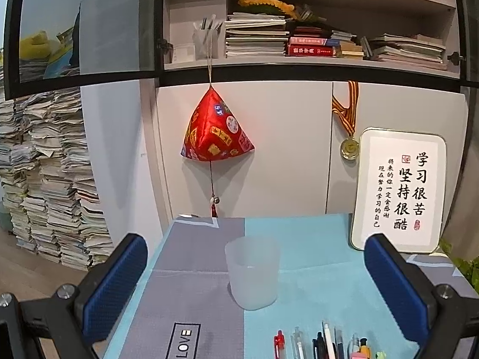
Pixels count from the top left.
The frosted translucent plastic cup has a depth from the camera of 31.6 cm.
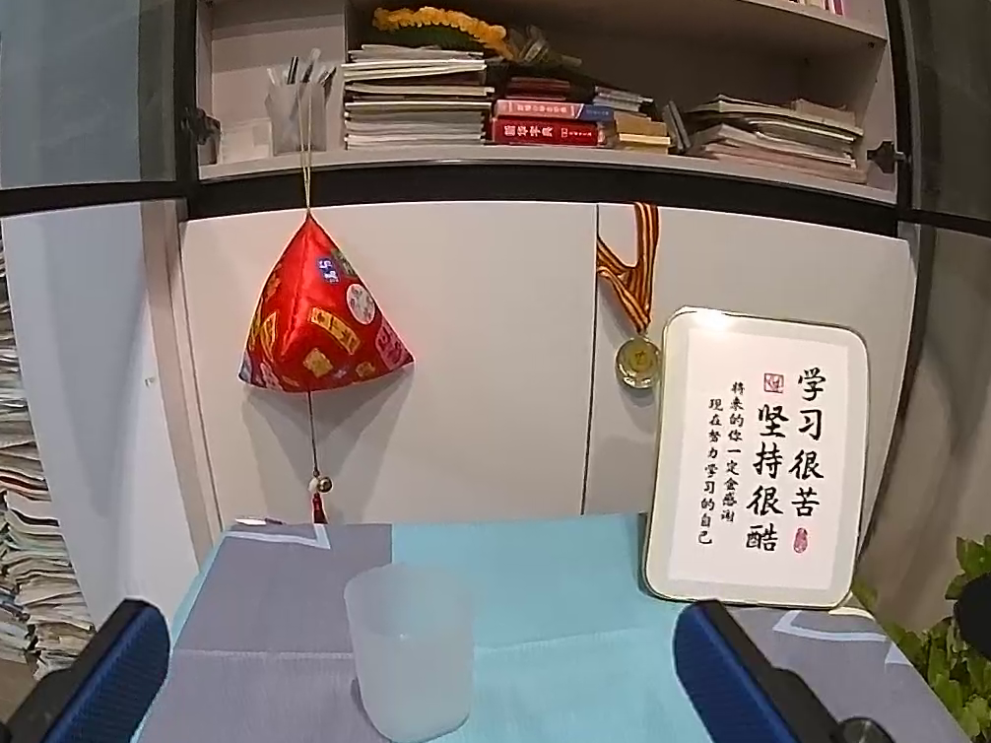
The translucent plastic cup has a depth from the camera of 31.1 cm.
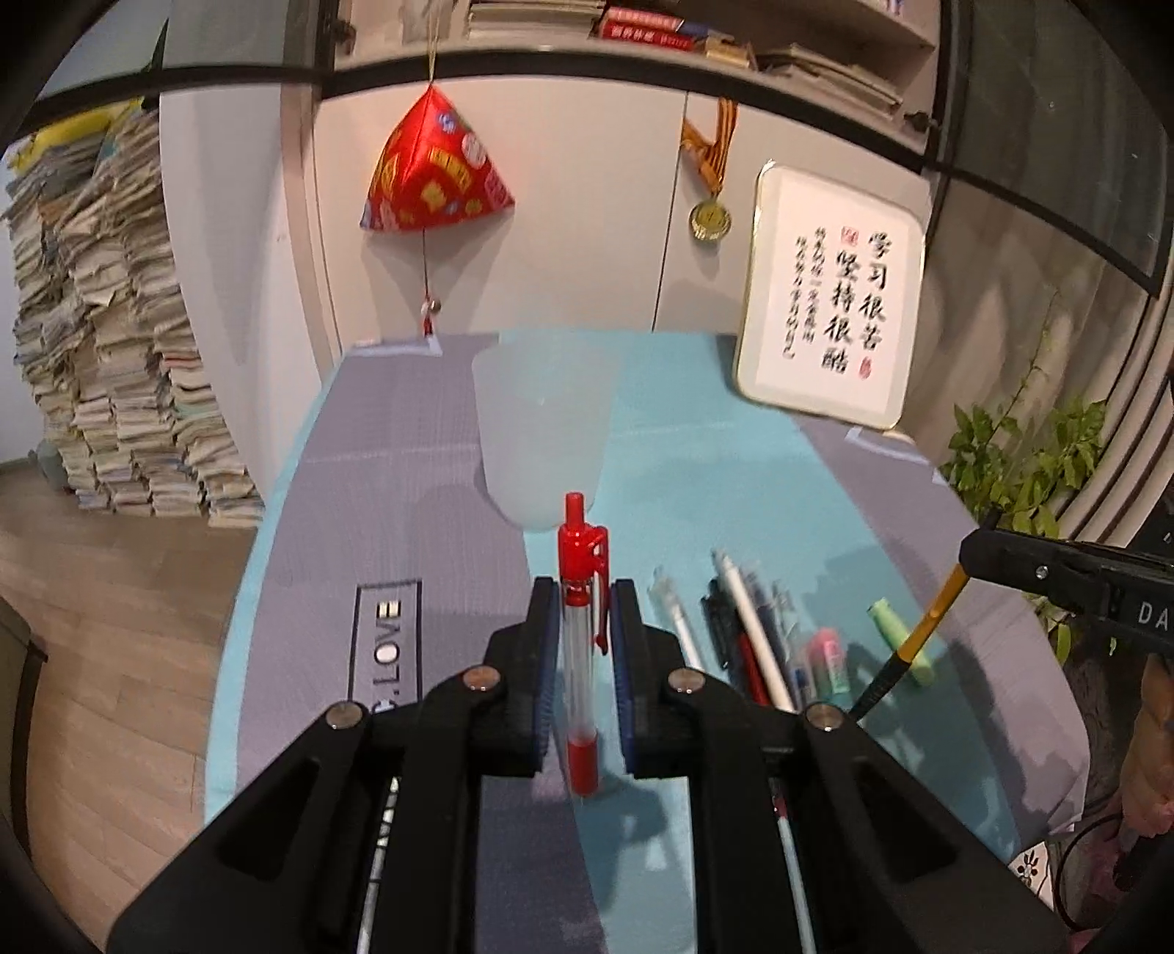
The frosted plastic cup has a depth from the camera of 22.3 cm.
